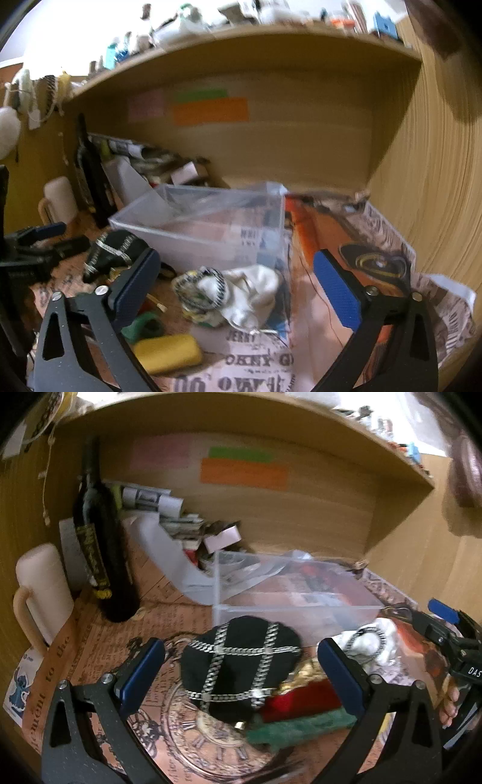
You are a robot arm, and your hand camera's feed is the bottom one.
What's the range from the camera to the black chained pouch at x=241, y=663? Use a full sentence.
The distance from the camera to the black chained pouch at x=241, y=663 is 15.4 cm.
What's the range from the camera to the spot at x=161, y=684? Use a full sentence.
The distance from the camera to the spot at x=161, y=684 is 16.9 cm.
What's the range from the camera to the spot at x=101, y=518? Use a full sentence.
The distance from the camera to the spot at x=101, y=518 is 18.5 cm.
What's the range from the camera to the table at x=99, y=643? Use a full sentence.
The distance from the camera to the table at x=99, y=643 is 20.3 cm.
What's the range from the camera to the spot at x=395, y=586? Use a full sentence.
The distance from the camera to the spot at x=395, y=586 is 38.8 cm.
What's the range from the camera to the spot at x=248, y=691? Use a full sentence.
The distance from the camera to the spot at x=248, y=691 is 13.3 cm.
